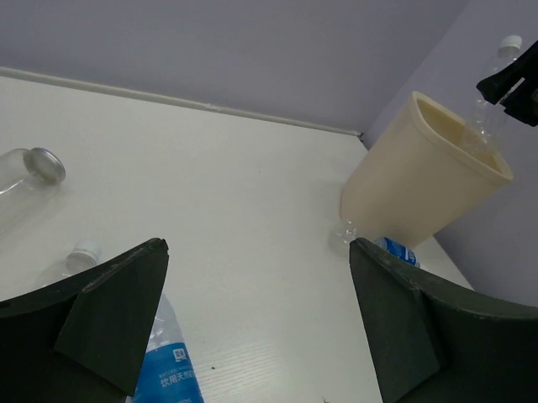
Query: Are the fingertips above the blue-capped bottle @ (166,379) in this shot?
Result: yes
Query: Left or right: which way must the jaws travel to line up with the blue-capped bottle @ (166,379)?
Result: left
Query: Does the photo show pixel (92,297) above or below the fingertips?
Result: below
